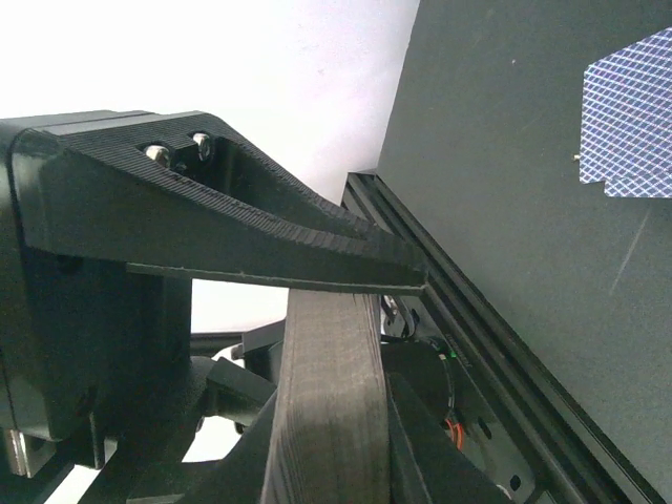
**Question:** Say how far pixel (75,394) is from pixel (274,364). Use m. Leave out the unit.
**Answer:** 0.169

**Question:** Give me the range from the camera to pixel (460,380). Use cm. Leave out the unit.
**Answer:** 28.9

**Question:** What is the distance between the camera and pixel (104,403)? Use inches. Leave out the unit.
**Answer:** 4.3

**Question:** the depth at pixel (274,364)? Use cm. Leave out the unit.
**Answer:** 26.1

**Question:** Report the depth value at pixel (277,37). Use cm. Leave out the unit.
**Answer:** 44.0

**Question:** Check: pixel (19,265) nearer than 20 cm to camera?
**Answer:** yes

